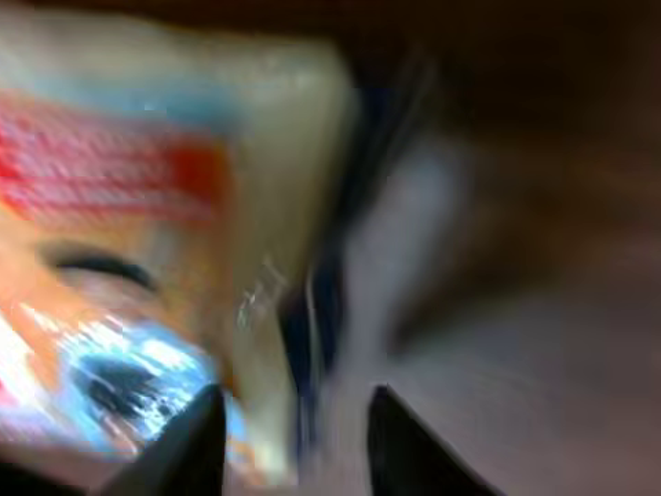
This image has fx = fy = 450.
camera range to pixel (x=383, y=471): 81 millimetres
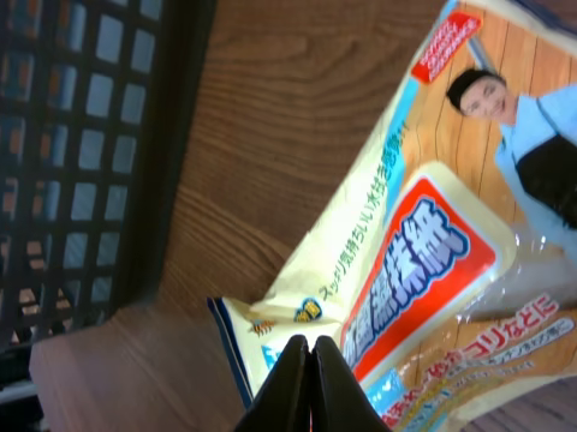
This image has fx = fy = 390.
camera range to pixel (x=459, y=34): 141 millimetres
